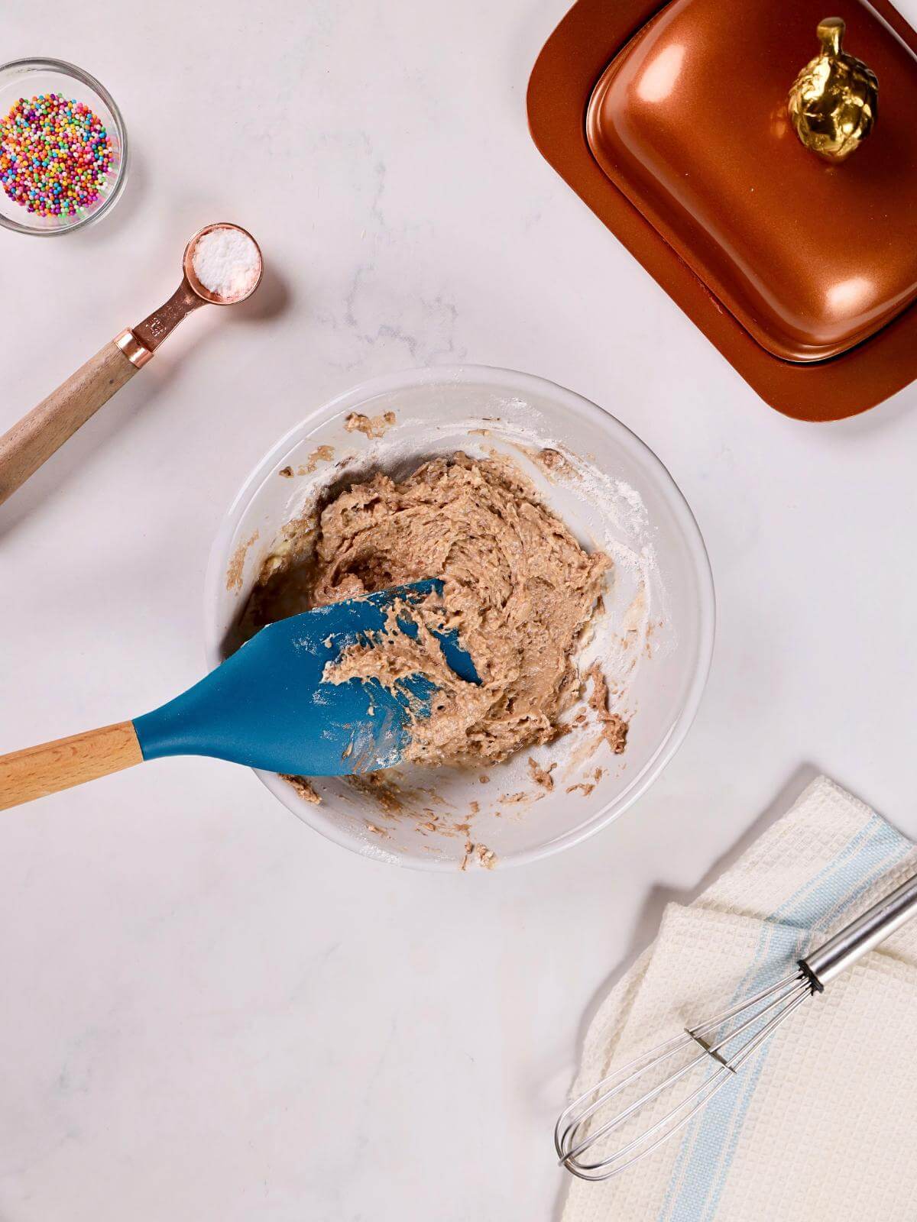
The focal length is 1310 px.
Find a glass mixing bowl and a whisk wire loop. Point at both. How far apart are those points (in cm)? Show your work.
Glass mixing bowl: pixel (623, 633), depth: about 47.0 cm
Whisk wire loop: pixel (654, 1058), depth: about 48.0 cm
Offset in the image plane: about 15.6 cm
Depth offset = 48.0 - 47.0 = 1.0 cm
Distance = sqrt(offset in the image plane^2 + depth offset^2) = sqrt(15.6^2 + 1.0^2) = 15.6 cm
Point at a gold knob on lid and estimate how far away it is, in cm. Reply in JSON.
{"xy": [833, 97], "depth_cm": 41.5}
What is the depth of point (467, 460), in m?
0.467
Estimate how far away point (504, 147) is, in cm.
47.8
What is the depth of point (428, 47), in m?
0.478
